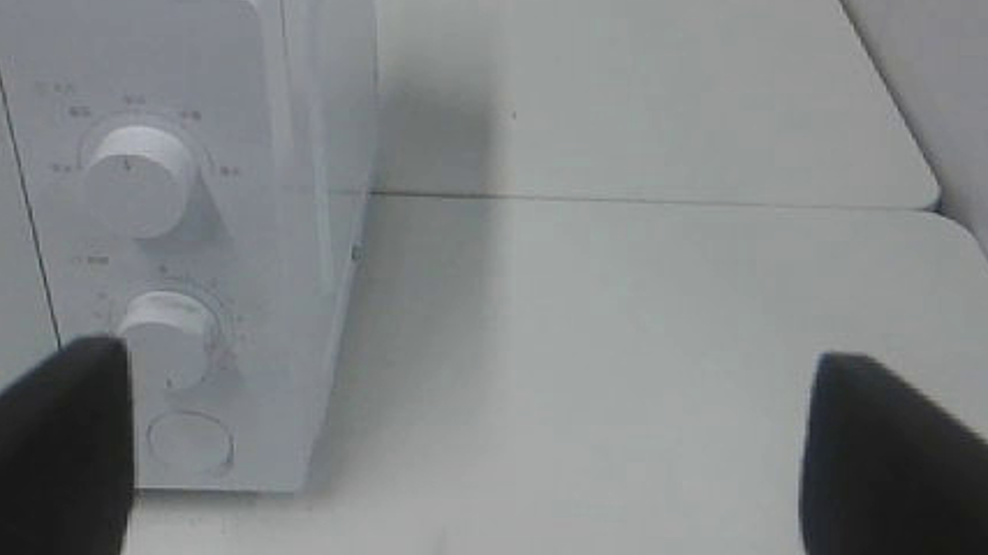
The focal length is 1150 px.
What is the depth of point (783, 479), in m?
0.53
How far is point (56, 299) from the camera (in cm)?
44.0
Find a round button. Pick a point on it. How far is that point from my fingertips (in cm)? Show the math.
Where the fingertips would meet: at (481, 424), depth: about 12.0 cm
Round button: at (142, 167), depth: about 38.9 cm
Ahead = object depth - fingertip depth = 38.9 - 12.0 = 26.9 cm
Right of the fingertips: about -11.3 cm
Down from the fingertips: about -1.7 cm
Straight-line distance = sqrt(ahead^2 + right^2 + down^2) = sqrt(26.9^2 + (-11.3)^2 + (-1.7)^2) = 29.2 cm
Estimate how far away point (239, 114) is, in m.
0.40
